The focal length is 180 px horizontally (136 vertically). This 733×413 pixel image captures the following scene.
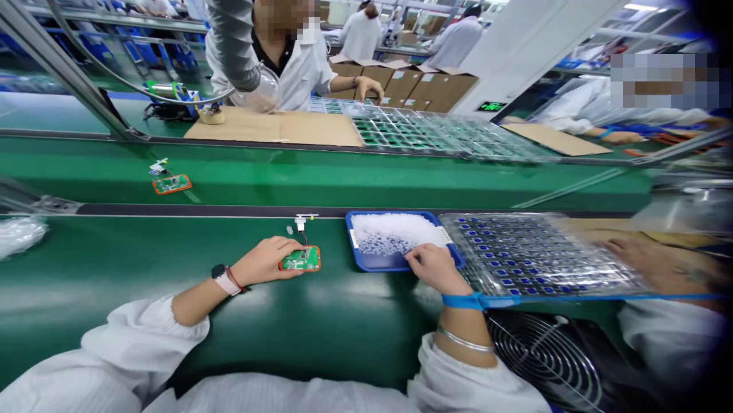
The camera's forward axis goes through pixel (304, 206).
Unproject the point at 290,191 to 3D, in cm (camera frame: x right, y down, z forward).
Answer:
(-7.3, -10.6, 95.4)

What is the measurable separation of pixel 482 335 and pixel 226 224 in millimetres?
536

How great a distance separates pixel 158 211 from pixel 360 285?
0.556 metres

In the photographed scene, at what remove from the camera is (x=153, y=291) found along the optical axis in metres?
0.511

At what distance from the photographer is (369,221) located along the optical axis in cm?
41.0

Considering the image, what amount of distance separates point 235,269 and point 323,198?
806mm

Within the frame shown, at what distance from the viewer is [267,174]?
870 millimetres

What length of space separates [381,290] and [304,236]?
19.9 cm

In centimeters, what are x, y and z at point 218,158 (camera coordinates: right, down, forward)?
(-35.6, -26.2, 74.1)

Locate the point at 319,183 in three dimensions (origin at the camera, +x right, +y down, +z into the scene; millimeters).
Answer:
(79, -153, 900)

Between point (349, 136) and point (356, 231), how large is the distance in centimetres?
50.1

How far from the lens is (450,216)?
1.370 ft

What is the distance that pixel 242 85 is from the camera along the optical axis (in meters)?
0.450

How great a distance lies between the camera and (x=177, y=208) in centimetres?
49.1

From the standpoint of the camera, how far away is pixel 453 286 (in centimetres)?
26.7

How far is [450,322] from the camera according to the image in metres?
0.253

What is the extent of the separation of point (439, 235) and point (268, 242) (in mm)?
375

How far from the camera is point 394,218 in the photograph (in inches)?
16.46
